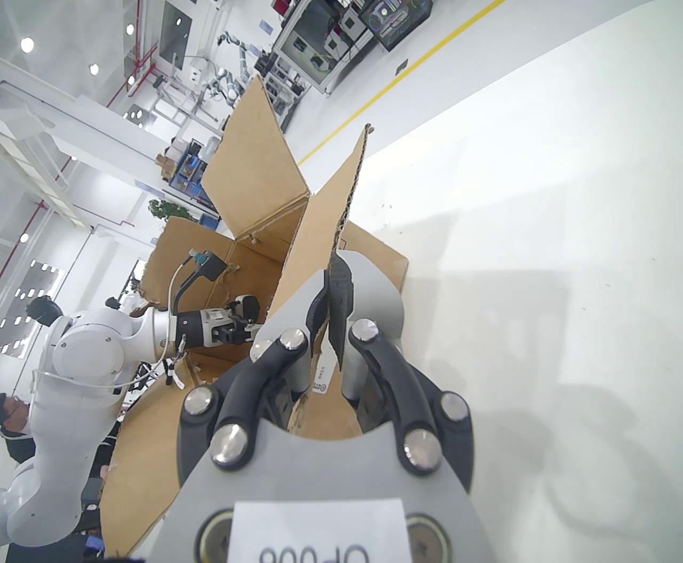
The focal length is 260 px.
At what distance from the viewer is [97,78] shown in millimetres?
5183

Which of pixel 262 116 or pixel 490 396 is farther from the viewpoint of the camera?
pixel 262 116

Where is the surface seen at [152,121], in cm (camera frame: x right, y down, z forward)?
(-411.8, -356.0, 576.2)

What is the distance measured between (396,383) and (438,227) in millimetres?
286

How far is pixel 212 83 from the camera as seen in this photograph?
179.17 inches

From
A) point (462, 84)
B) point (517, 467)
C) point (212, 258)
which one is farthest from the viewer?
point (462, 84)

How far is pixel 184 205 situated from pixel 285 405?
7.238 meters

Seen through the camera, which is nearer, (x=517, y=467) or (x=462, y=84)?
(x=517, y=467)

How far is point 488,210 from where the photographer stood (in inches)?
10.61

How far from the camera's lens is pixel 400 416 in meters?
0.063

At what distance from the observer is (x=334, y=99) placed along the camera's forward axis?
10.018 ft

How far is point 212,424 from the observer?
6.7 cm

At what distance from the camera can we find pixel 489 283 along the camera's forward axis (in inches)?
9.50

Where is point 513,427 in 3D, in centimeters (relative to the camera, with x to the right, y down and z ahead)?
(14.1, 11.7, 18.4)

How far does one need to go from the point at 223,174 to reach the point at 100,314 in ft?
0.845

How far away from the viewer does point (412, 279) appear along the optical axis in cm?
32.1

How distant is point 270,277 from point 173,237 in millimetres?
167

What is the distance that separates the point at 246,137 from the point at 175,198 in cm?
682.8

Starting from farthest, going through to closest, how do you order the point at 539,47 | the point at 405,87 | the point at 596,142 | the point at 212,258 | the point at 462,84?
the point at 405,87, the point at 462,84, the point at 539,47, the point at 212,258, the point at 596,142

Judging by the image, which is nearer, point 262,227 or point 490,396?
point 490,396

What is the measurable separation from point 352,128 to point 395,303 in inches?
100.80

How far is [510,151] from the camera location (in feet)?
0.885

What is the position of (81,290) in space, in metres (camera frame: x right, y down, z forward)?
(-5.981, 0.390, 5.972)
